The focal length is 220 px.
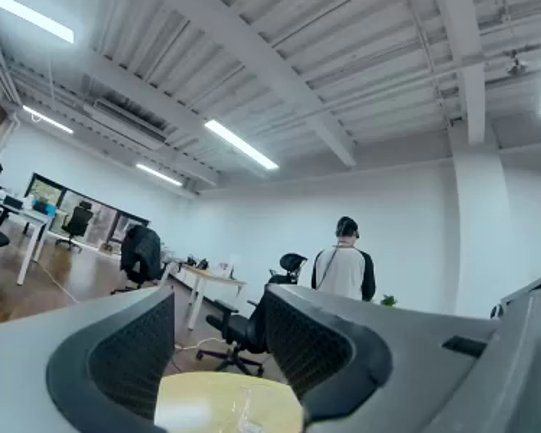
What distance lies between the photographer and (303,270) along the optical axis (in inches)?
128.78

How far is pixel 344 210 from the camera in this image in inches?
123.45

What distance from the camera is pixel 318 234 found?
10.823 ft

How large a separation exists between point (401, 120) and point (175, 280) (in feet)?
18.629

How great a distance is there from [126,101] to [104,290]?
3.062 m

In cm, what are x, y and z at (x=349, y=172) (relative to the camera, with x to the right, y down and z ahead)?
(116.9, -60.8, 314.4)

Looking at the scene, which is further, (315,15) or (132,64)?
(132,64)

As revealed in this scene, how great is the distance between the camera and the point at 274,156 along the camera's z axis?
395.0 centimetres

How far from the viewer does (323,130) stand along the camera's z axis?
242.2 cm

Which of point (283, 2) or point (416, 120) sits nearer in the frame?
point (283, 2)

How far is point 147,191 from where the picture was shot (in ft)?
15.925

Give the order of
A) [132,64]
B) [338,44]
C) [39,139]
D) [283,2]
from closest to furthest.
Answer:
[283,2] < [338,44] < [132,64] < [39,139]

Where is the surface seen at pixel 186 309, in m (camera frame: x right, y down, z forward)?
(-1.309, 1.588, 3.389)

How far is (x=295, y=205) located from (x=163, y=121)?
2.764 m

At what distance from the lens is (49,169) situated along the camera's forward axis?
129.64 inches

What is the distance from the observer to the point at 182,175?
527.9cm

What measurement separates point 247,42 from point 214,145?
2010 millimetres

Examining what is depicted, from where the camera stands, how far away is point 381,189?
9.313 ft

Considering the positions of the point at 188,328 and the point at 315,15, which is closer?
the point at 315,15

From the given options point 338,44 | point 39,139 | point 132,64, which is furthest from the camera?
point 39,139

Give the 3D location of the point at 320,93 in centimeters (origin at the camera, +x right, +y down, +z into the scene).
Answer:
(62.0, -135.3, 222.6)

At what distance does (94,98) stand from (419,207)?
529.9cm

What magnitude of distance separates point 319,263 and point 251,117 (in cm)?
218.0
